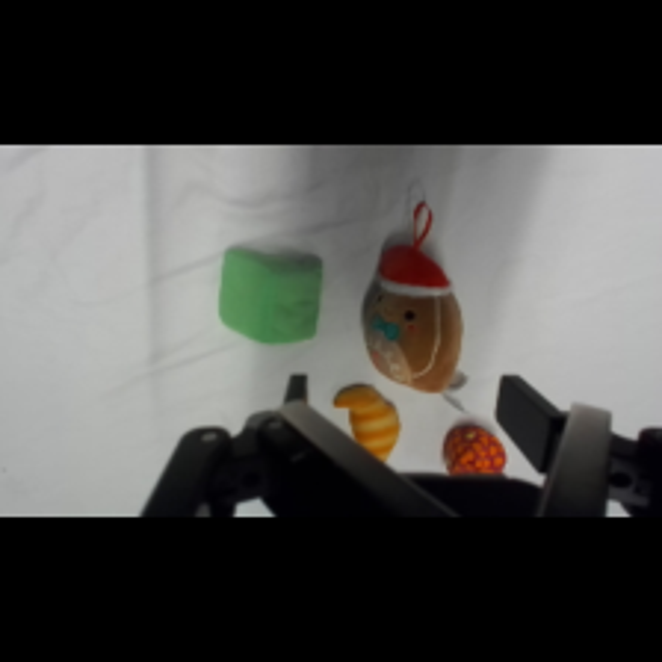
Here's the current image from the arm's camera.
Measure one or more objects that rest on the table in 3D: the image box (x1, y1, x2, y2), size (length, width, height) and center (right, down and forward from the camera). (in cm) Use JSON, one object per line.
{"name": "brown gingerbread plush toy", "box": [364, 204, 461, 393], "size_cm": [16.1, 8.2, 9.1], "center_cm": [7.4, -3.3, 34.4]}
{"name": "green cube", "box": [219, 248, 322, 343], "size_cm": [9.9, 8.7, 3.9], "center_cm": [-6.1, -3.5, 36.4]}
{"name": "orange striped toy", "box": [334, 384, 402, 461], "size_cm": [9.0, 5.5, 2.9], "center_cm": [4.7, 10.3, 42.2]}

